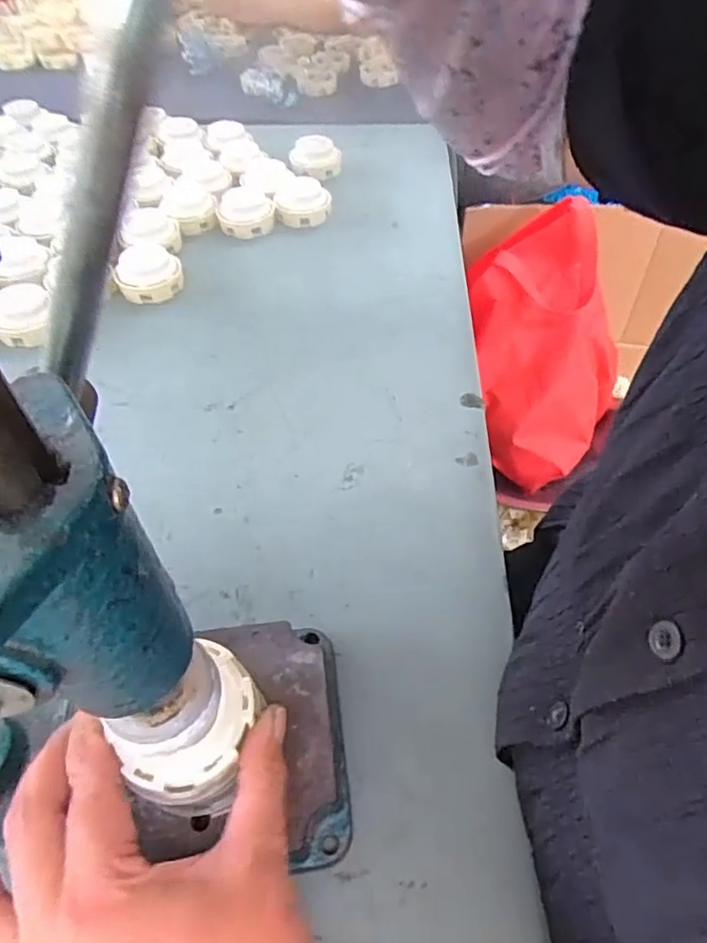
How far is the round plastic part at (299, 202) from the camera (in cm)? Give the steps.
Edge pixels: (273, 201), (332, 201)
Physical size ≈ 6.6 cm
Size in pixels = 332 - 273 = 59 px
Focal length ≈ 590 px
Distance from the camera = focal length × physical size / size in pixels = 590 × 6.6 / 59 = 66.0 cm
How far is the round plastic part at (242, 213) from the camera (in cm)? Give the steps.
Edge pixels: (216, 213), (275, 213)
Physical size ≈ 6.5 cm
Size in pixels = 275 - 216 = 59 px
Distance from the camera = focal length × physical size / size in pixels = 590 × 6.5 / 59 = 65.0 cm
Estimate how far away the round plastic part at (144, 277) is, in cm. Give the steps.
Edge pixels: (112, 273), (183, 273)
Physical size ≈ 6.9 cm
Size in pixels = 183 - 112 = 71 px
Distance from the camera = focal length × physical size / size in pixels = 590 × 6.9 / 71 = 57.3 cm
